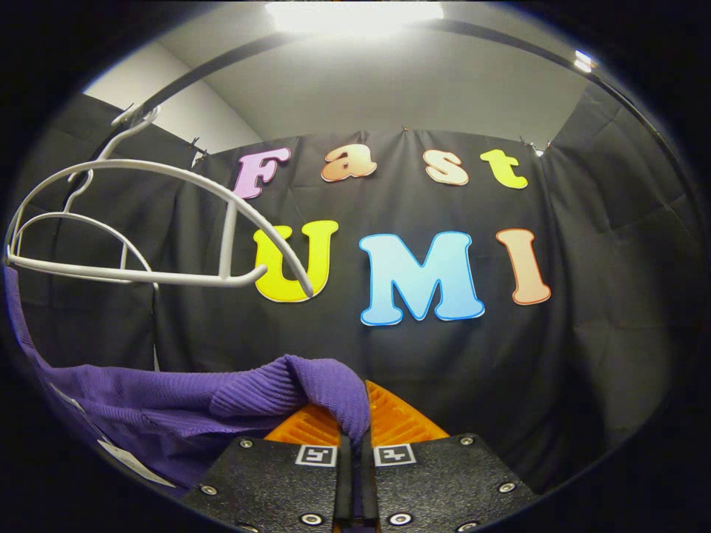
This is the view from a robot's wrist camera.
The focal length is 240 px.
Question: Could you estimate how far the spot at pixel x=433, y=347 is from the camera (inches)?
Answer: roughly 22.7 in

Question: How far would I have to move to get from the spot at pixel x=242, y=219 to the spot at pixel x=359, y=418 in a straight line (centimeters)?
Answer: roughly 96.7 cm

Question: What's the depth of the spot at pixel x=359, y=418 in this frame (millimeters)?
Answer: roughly 88 mm

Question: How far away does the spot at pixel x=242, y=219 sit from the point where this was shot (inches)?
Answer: roughly 34.7 in

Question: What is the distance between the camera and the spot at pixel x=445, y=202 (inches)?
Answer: roughly 29.9 in

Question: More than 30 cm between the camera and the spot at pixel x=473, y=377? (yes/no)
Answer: yes

